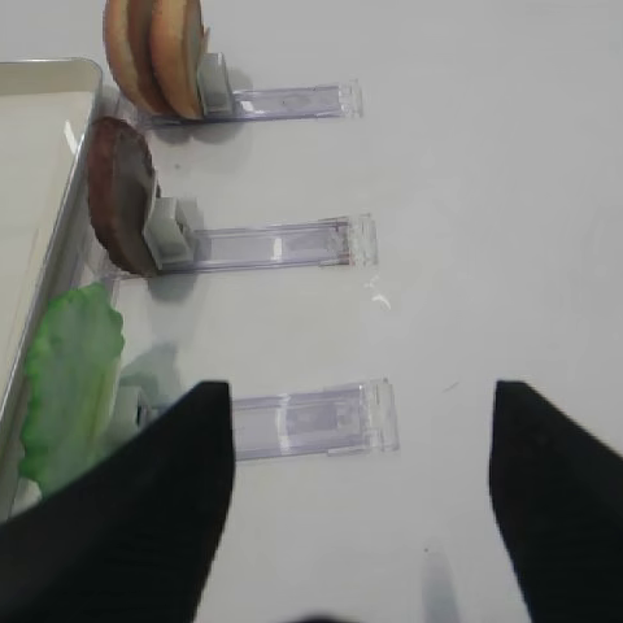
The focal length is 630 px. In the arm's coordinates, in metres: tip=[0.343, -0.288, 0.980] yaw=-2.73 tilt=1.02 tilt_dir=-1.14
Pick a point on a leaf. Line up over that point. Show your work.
Leaf: pixel (72, 377)
Going straight down, the gripper lands at: (376, 621)
Gap right in the image ≈ -0.127 m
Gap up in the image ≈ 0.081 m
Image right, in the arm's axes = (cos(yaw), sin(yaw)) = (cos(-2.73), sin(-2.73)) = (-0.916, -0.400)
Image up, in the arm's axes = (-sin(yaw), cos(yaw)) = (0.400, -0.916)
Move = gap right * image right + gap up * image up = -0.127 * (-0.916, -0.400) + 0.081 * (0.400, -0.916) = (0.149, -0.023) m
Target = tip + move = (0.343, -0.288) + (0.149, -0.023) = (0.492, -0.311) m
Length of the move = sqrt(0.149^2 + (-0.023)^2) = 0.151 m
Lined up before the move (within 0.02 m)? 0.151 >= 0.02, so no
